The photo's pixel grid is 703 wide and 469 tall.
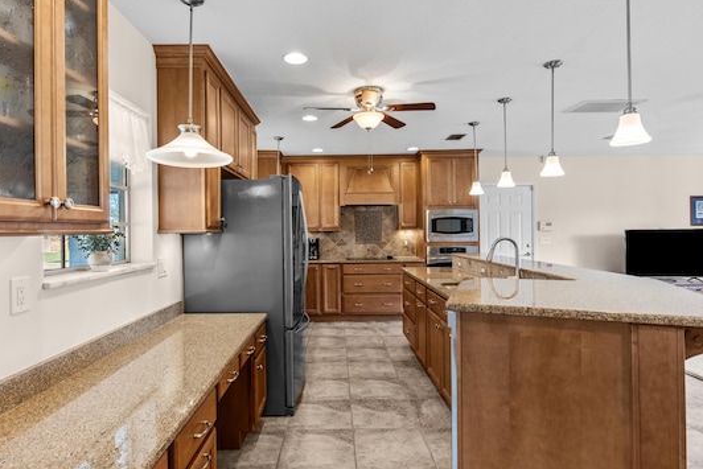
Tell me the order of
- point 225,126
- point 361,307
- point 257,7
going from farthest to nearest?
point 361,307, point 225,126, point 257,7

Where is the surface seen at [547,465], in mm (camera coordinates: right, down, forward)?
(747, 883, 1692)

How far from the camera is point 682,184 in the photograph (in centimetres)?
686

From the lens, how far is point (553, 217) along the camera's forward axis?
6810 millimetres

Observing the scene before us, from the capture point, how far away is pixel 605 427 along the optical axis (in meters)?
1.63

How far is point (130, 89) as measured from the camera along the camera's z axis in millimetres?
2208

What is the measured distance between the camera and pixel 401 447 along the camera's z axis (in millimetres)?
2609

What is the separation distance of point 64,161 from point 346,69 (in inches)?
85.9

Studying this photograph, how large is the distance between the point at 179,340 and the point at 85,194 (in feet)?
3.85

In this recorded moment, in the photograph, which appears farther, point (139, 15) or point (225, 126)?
point (225, 126)

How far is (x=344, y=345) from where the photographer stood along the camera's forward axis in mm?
4851

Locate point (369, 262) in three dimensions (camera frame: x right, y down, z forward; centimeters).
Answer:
(24, 39, 608)

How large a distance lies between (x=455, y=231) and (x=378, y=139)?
1.79 metres

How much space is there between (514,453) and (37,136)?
75.7 inches

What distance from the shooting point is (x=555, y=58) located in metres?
2.83

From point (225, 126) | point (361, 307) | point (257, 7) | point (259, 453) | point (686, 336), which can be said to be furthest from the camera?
point (361, 307)

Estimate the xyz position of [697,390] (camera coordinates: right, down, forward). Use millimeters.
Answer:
(2719, 1227, 3529)

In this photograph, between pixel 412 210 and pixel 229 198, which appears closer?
pixel 229 198

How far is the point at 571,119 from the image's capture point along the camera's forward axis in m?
4.44

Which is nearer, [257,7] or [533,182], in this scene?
[257,7]

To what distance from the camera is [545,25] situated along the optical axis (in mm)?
2353

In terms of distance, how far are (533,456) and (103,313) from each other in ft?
6.27

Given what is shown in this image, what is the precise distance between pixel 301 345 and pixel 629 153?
6.05 meters
